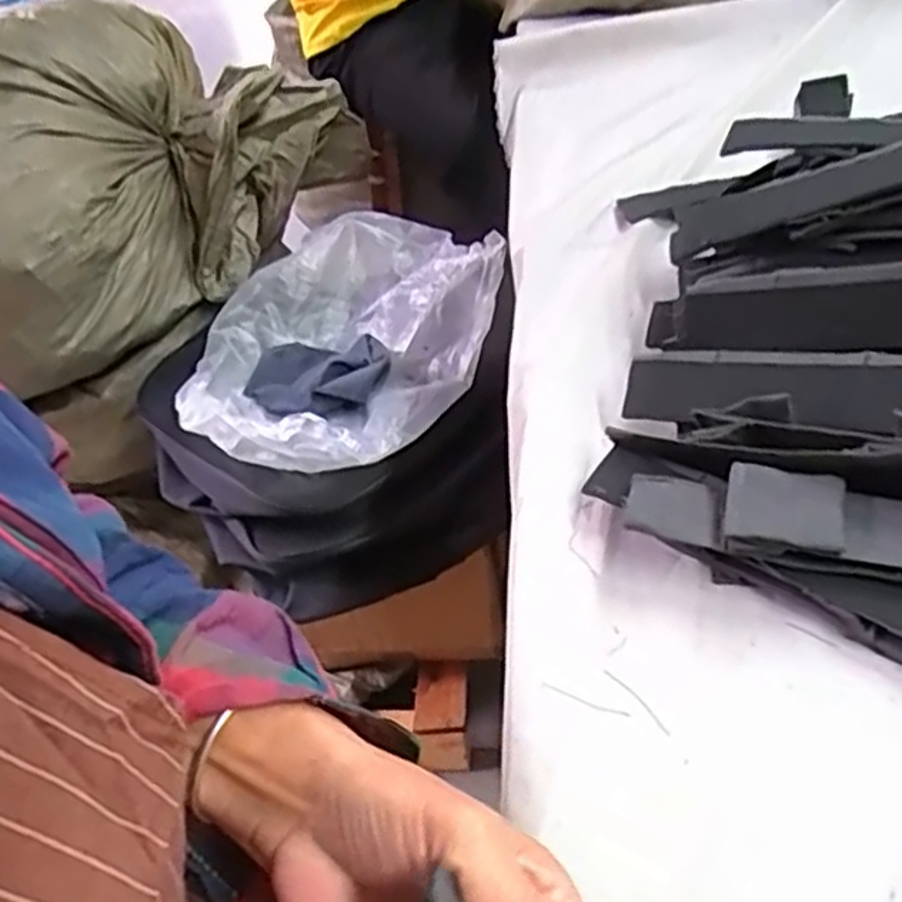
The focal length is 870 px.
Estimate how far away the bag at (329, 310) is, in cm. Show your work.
Endpoints: (181, 425), (504, 241)
Physical size ≈ 45.1 cm
Size in the image = √((504 - 181)² + (425 - 241)²) = 372 px
Distance from the camera = focal length × physical size / size in the image = 870 × 45.1 / 372 = 105.5 cm
